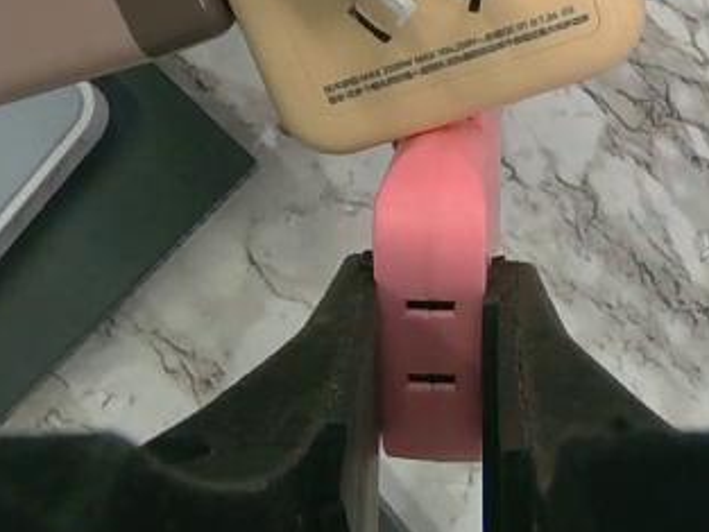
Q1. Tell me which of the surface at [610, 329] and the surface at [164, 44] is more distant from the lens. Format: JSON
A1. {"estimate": "surface at [610, 329]"}

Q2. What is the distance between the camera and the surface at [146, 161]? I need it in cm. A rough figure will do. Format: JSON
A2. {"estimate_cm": 27}

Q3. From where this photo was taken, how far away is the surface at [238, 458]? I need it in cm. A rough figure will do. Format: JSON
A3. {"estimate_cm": 7}

